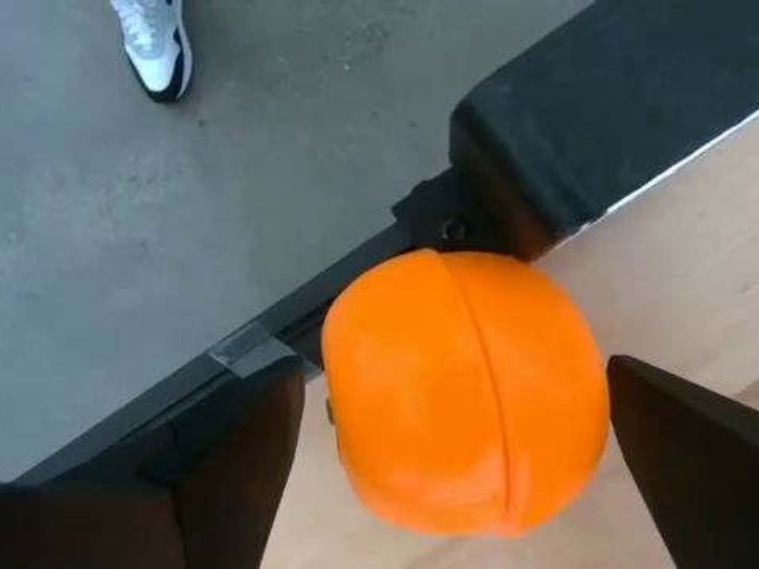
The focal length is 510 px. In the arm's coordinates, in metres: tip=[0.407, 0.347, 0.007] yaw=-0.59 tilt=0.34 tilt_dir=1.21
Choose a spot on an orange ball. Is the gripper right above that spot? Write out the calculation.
Orange ball: at (467, 397)
Spot straight below the gripper: (466, 374)
Error right in the image: about 0.000 m
Error up in the image: about 0.002 m
Image right, in the arm's axes = (cos(yaw), sin(yaw)) = (cos(-0.59), sin(-0.59)) = (0.831, -0.556)
Image up, in the arm's axes = (-sin(yaw), cos(yaw)) = (0.556, 0.831)
Move = error right * image right + error up * image up = 0.000 * (0.831, -0.556) + 0.002 * (0.556, 0.831) = (0.001, 0.002) m
Goal = tip + move = (0.407, 0.347) + (0.001, 0.002) = (0.408, 0.349) m
Length of the move = sqrt(0.001^2 + 0.002^2) = 0.002 m
Lined up (within 0.02 m)? 0.002 < 0.02, so yes
